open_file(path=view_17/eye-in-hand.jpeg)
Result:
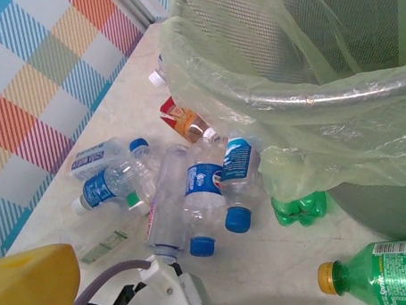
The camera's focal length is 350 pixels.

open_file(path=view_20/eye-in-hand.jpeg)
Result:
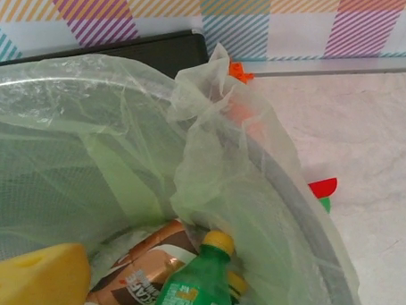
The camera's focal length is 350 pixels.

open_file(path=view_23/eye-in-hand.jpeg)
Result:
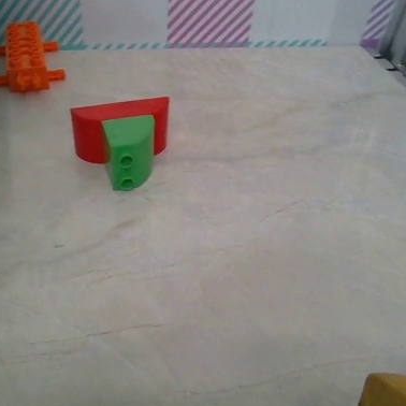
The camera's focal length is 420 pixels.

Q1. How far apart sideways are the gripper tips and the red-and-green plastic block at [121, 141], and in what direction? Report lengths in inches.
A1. left: 0.6 inches

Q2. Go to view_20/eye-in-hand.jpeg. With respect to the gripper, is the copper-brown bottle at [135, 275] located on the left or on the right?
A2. left

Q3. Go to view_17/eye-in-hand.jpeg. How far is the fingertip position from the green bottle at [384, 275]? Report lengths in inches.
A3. 9.9 inches

